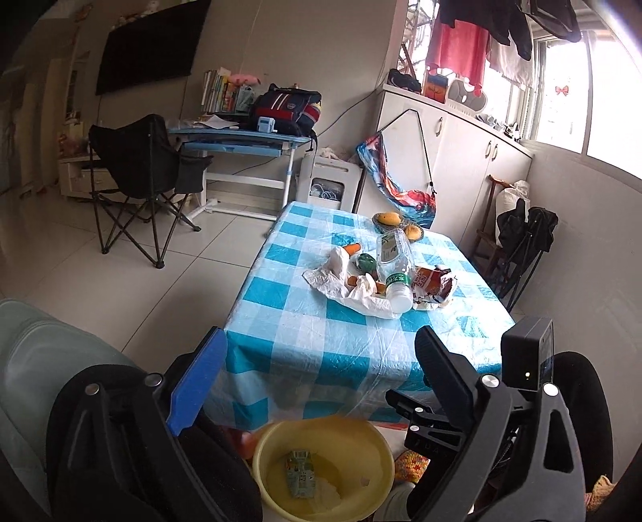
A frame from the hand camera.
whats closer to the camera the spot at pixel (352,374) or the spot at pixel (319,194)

the spot at pixel (352,374)

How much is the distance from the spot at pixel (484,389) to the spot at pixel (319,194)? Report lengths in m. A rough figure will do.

1.5 m

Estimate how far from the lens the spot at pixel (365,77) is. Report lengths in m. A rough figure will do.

1.3 m

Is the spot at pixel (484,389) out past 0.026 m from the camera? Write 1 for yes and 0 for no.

1

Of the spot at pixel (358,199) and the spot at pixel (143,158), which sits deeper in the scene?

the spot at pixel (358,199)

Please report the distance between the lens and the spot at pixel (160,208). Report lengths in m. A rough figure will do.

1.4 m

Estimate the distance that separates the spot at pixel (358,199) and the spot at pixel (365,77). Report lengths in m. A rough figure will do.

0.8 m

